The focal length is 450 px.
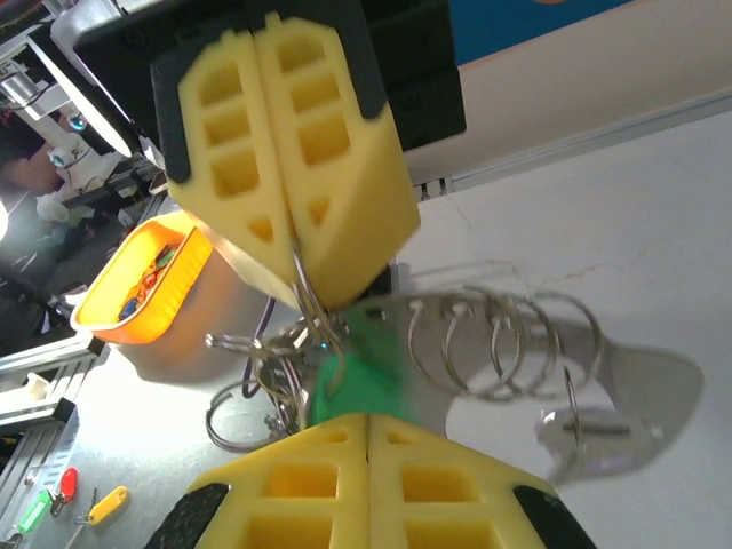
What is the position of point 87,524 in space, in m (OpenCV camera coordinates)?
(-0.312, 0.283, 0.503)

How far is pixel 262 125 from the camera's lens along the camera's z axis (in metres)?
0.093

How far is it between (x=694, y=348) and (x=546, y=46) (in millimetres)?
427

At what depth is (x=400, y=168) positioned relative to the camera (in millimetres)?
92

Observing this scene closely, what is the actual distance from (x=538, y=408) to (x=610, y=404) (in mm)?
59

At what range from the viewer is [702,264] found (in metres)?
0.435

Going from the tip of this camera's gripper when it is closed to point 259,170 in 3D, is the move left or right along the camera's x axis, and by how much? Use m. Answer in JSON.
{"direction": "left", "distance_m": 0.022}

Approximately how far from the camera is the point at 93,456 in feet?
1.872

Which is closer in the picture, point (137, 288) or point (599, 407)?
point (599, 407)

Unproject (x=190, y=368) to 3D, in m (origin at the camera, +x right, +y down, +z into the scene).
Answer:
(-0.236, 0.128, 0.609)

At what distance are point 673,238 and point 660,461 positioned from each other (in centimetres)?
23.9

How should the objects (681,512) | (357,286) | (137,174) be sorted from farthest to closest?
1. (137,174)
2. (681,512)
3. (357,286)

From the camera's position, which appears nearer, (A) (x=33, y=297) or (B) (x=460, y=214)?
(B) (x=460, y=214)

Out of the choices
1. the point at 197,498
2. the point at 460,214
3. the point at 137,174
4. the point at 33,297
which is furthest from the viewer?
the point at 33,297

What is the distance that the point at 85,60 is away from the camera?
11.9 centimetres

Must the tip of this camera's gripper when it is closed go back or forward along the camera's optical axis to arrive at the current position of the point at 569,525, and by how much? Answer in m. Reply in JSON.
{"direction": "back", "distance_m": 0.038}

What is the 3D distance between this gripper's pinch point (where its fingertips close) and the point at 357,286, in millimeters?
31

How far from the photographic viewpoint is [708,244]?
1.468 ft

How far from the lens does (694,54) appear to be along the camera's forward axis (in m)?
0.606

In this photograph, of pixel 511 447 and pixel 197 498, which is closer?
pixel 197 498

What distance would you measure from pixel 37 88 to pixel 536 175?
0.775 m

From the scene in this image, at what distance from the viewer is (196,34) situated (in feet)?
0.388

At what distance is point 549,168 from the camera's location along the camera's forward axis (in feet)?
1.989

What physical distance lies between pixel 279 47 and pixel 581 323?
1.406ft

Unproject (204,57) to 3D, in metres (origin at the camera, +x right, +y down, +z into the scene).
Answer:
(-0.036, -0.050, 0.102)

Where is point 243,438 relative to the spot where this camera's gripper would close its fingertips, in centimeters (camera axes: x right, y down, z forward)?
(-13.7, 15.1, 40.9)

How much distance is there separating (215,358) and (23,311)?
9.139ft
